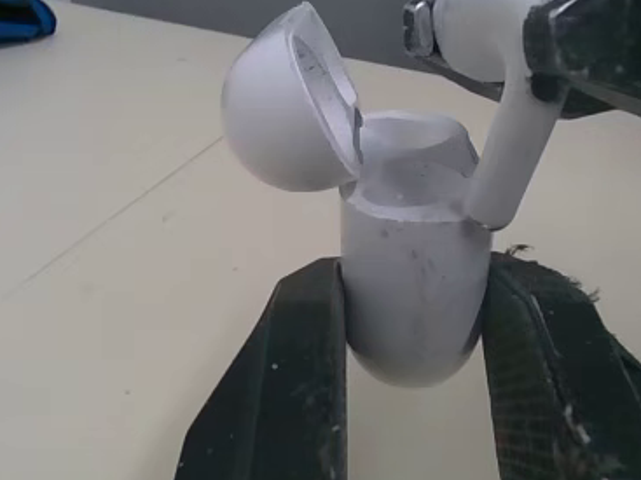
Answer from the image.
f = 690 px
Should the earbud case seen at (409, 246) go down or up in the frame in order to reach the lid?
A: down
B: up
B
Direction check: does moving the lid to the earbud case seen at (409, 246) mean going left or right in the image?
A: left
B: right
B
Is the lid narrow enough to fit between fingers that open to 4 cm?
A: No
B: Yes
B
